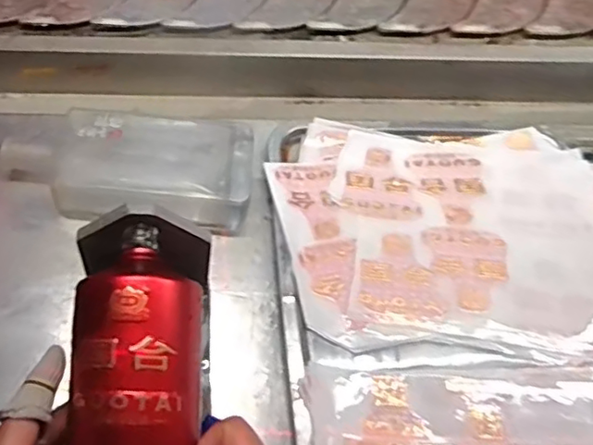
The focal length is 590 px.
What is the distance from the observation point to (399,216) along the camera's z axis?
56.1cm

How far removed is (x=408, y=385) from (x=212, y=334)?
0.15 metres

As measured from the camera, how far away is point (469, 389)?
0.50 meters

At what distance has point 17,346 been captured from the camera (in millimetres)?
443

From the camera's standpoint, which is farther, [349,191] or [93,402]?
[349,191]

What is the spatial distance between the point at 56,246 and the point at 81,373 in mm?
190

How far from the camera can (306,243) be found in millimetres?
526

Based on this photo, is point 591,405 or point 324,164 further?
point 324,164

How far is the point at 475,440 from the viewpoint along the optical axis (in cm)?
48.3

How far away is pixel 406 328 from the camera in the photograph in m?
0.51

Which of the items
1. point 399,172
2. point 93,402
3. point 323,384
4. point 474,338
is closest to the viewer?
point 93,402

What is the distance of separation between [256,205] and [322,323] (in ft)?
0.39

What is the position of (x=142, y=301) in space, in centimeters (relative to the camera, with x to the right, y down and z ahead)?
(-8.9, 4.5, 33.7)

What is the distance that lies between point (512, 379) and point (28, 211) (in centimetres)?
41.7

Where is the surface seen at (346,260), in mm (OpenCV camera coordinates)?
(38, 30, 527)

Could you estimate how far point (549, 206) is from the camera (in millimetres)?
586

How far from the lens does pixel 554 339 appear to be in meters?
0.53

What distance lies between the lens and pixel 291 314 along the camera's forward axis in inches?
19.12

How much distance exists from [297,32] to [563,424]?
409 millimetres

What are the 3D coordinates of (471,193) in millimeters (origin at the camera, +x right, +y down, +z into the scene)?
(152, -29, 586)

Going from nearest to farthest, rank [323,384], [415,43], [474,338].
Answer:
1. [323,384]
2. [474,338]
3. [415,43]

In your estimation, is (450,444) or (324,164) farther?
(324,164)

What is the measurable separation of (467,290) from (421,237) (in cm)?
5.5
